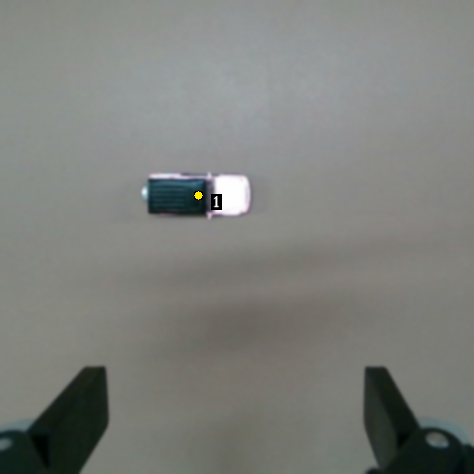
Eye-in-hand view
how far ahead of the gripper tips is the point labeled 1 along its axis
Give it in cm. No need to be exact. 37
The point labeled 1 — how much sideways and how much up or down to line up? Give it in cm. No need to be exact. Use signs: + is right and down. (-7, -5)
